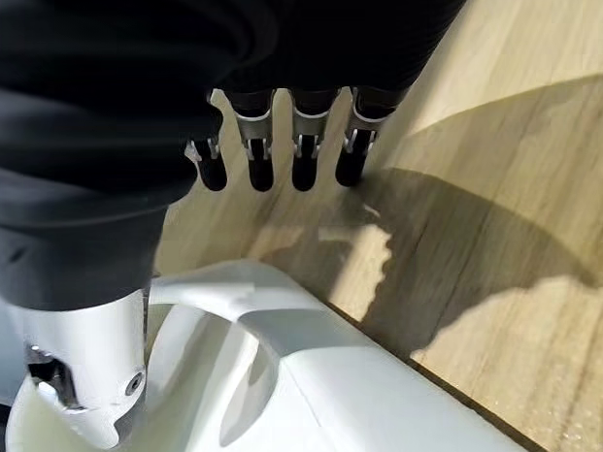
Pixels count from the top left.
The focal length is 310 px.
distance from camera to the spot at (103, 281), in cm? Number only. 6.0
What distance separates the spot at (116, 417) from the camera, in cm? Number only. 8.1
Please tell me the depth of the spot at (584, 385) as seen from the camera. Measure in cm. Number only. 9.4
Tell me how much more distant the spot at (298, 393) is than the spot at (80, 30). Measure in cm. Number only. 4.9
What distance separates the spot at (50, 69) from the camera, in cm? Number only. 4.1
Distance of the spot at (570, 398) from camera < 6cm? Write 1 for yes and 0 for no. 0
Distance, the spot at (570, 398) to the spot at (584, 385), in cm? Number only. 0.6
